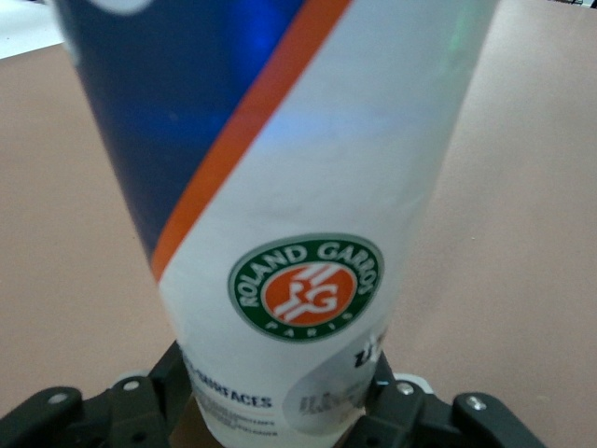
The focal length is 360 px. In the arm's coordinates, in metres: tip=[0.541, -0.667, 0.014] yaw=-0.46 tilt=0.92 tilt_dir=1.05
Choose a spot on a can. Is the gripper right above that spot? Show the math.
Can: pixel (299, 233)
Spot straight below the gripper: (278, 377)
Error right in the picture ≈ 0.001 m
Error up in the picture ≈ -0.034 m, ignoring height (the point only appears above the landing spot because of the viewpoint)
Picture right, in the arm's axes = (cos(yaw), sin(yaw)) = (cos(-0.46), sin(-0.46)) = (0.896, -0.444)
Picture up, in the arm's axes = (-sin(yaw), cos(yaw)) = (0.444, 0.896)
Move = error right * picture right + error up * picture up = 0.001 * (0.896, -0.444) + (-0.034) * (0.444, 0.896) = (-0.014, -0.031) m
New position = tip + move = (0.541, -0.667) + (-0.014, -0.031) = (0.527, -0.698) m
Length of the move = sqrt((-0.014)^2 + (-0.031)^2) = 0.034 m
Lined up (within 0.02 m)? 0.034 >= 0.02, so no
